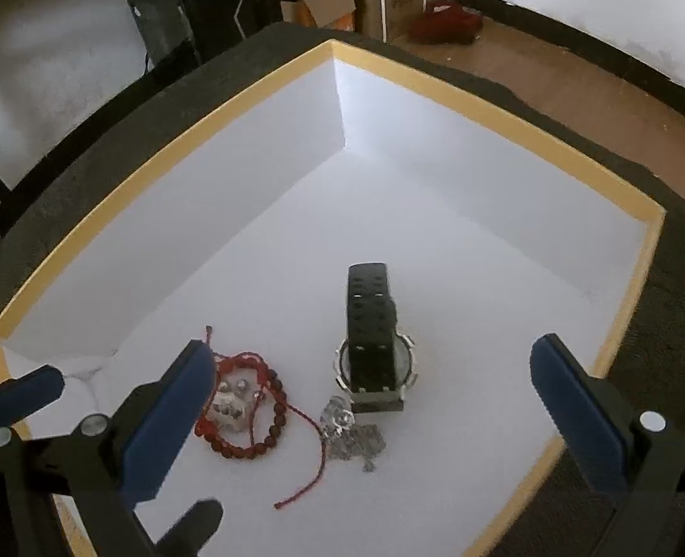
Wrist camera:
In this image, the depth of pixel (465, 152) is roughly 8.9 in.
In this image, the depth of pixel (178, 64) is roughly 37.5 in.
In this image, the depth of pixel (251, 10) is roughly 33.8 in.
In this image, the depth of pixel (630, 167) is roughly 11.5 in.
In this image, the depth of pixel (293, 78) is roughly 9.3 in.
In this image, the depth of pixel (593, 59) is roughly 41.1 in.
